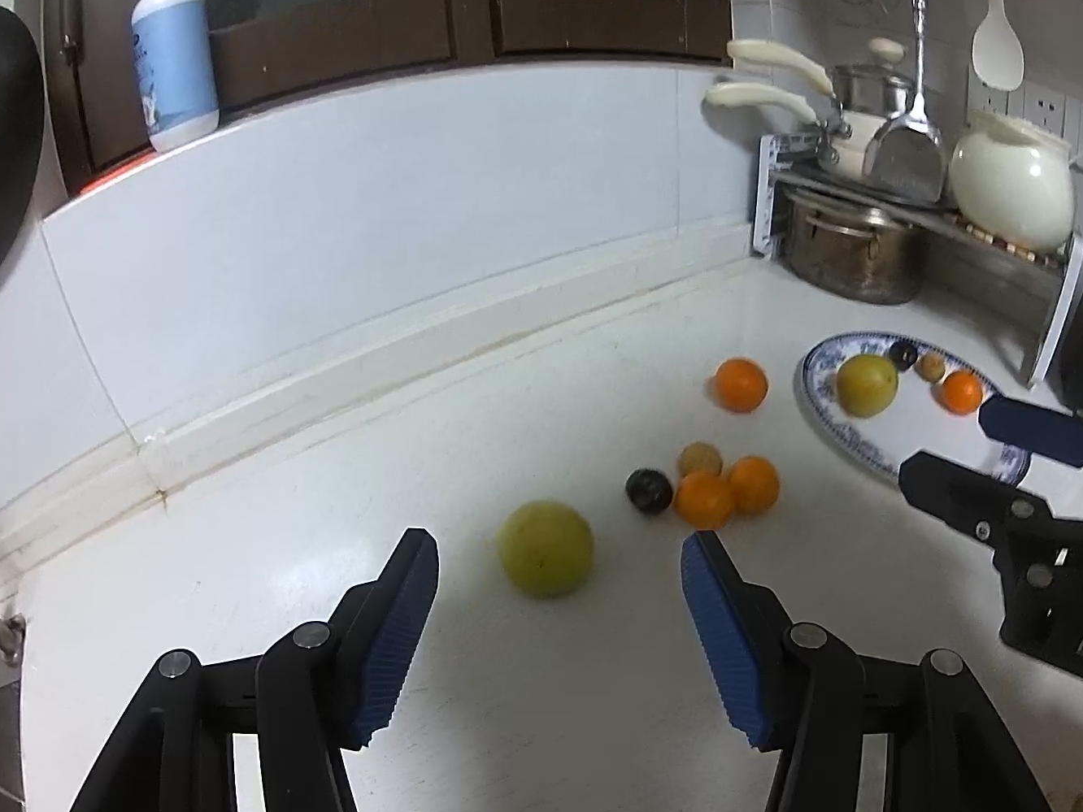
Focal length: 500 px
Width across the big green fruit at pixel <545, 549>, please. Measure in millimeters.
47
As seen in the photo, which lies farther from the camera: the big green fruit at pixel <545, 549> or the small brown fruit at pixel <700, 459>?
small brown fruit
Distance, the dark round fruit at pixel <649, 490> to the small brown fruit at pixel <700, 459>? Measure in millimeters.
39
